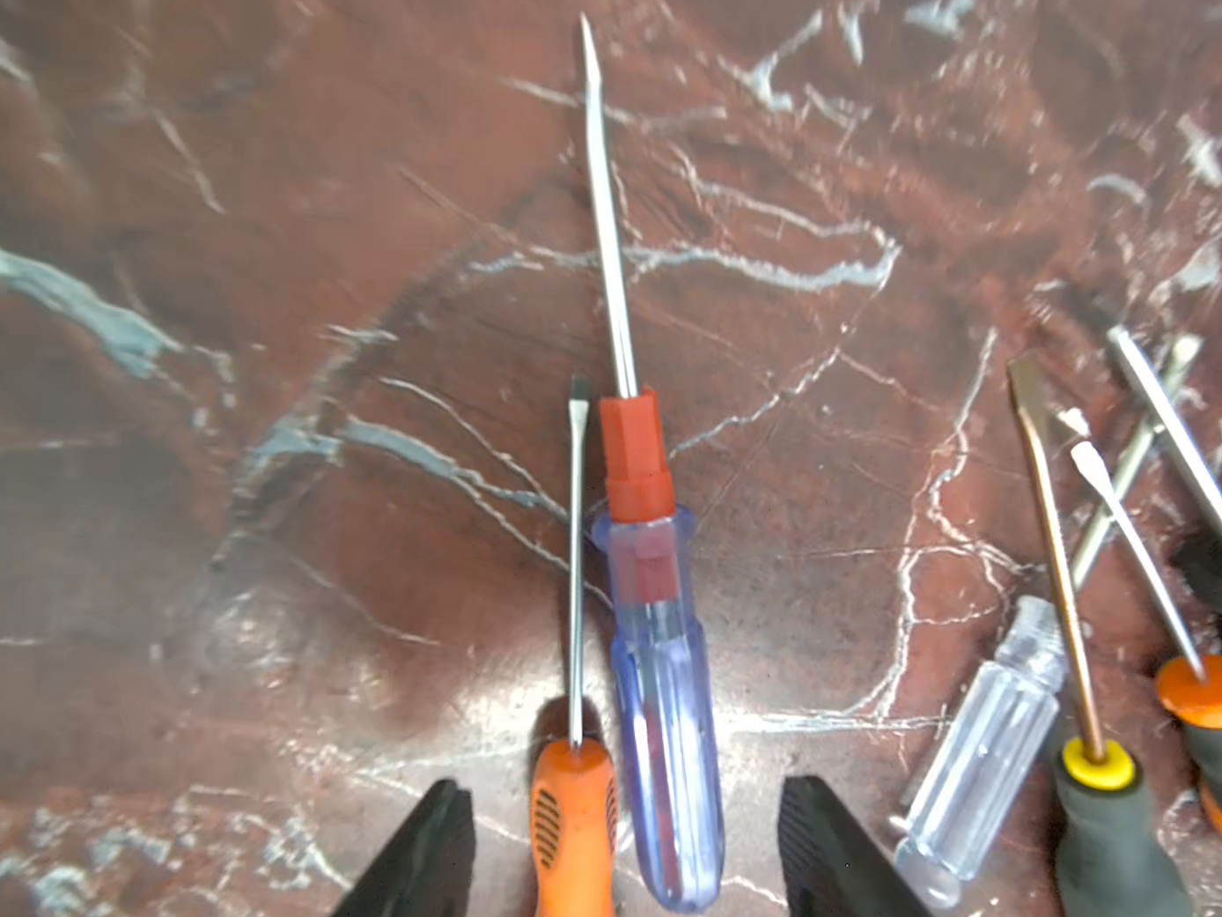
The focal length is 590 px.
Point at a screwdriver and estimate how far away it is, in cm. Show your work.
Location: (658, 654)
Opposite edges: (592, 33), (681, 912)
Size in pixels = sqrt((681 - 592)**2 + (912 - 33)**2) = 883 px
True size ~ 17.0 cm
Depth = focal length * true size / size in pixels = 590 * 17.0 / 883 = 11.4 cm
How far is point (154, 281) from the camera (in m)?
0.106
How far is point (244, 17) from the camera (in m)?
0.103
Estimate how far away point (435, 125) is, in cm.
11.1
